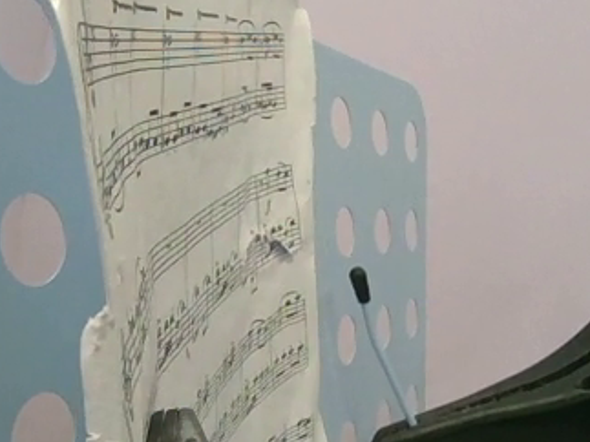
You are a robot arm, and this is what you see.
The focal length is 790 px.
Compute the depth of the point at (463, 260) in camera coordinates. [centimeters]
It's 70 cm away.
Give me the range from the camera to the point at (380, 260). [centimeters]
Looks like 33 cm.
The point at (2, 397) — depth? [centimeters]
15 cm from the camera.
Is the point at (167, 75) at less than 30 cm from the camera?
yes
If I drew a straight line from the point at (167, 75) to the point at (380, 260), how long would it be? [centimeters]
About 23 cm apart.
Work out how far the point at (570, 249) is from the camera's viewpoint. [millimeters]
It's about 679 mm away.
